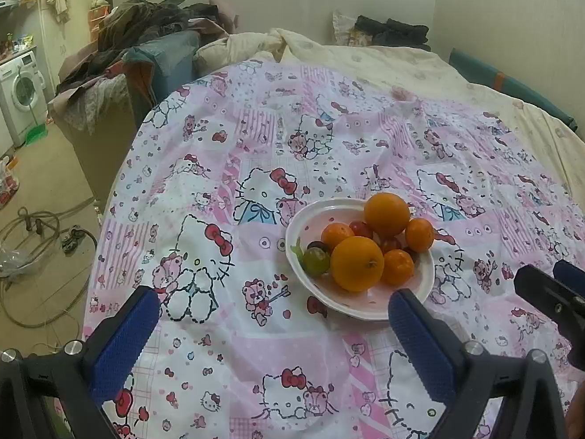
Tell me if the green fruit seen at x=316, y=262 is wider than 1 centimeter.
Yep.

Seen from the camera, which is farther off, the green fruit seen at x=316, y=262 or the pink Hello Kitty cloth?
The green fruit.

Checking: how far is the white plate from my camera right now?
Approx. 28.2 centimeters.

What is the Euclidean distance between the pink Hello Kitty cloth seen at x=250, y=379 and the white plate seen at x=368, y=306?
Approx. 15.2 centimeters.

